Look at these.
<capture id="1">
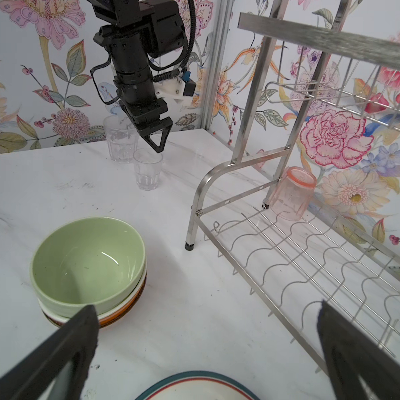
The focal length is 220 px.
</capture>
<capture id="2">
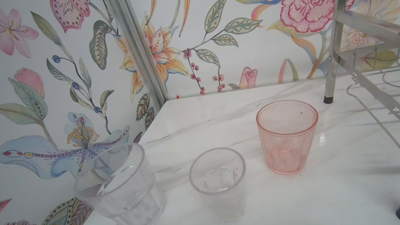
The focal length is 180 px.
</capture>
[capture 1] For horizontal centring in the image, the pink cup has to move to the left.
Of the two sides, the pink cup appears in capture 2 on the right.
